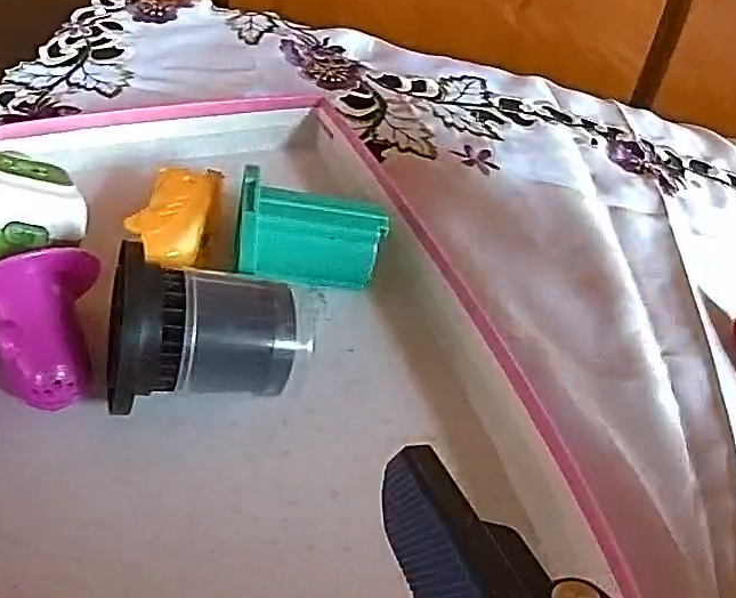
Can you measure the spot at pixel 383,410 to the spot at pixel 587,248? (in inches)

Close to 6.9 inches.

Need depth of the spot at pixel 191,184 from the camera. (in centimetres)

Somewhere near 28.8 centimetres.

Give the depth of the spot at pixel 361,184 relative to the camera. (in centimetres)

The camera is 32.8 centimetres from the spot at pixel 361,184.

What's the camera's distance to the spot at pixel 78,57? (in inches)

Looks like 15.5 inches.

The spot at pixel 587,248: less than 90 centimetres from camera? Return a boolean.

true

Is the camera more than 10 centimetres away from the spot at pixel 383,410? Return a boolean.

true

